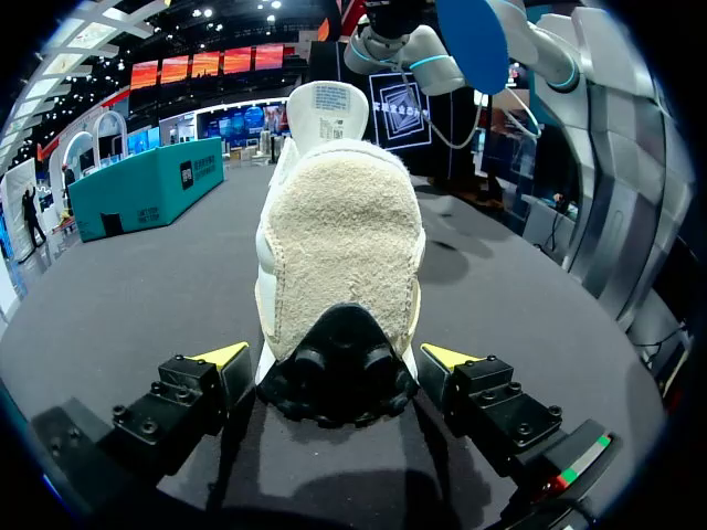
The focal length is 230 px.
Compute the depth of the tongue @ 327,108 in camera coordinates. That's 16.0cm.
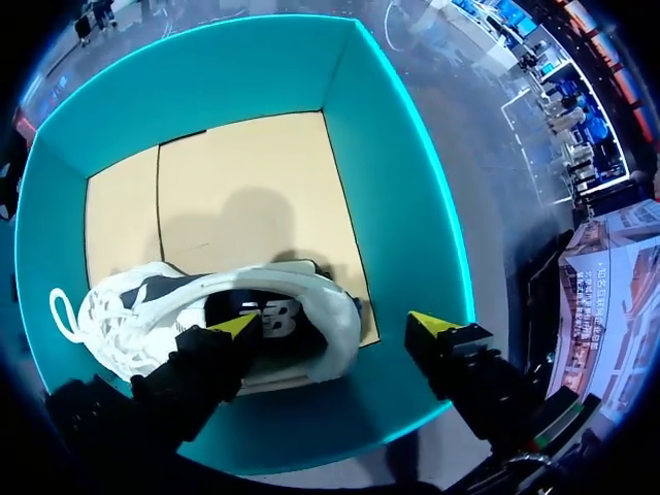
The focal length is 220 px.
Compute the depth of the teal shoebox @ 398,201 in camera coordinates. That's 14.5cm.
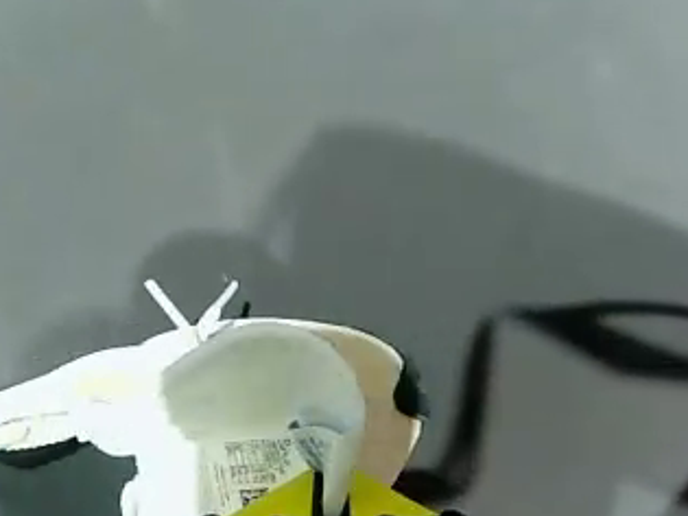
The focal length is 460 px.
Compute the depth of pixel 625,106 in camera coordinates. That's 28.0cm.
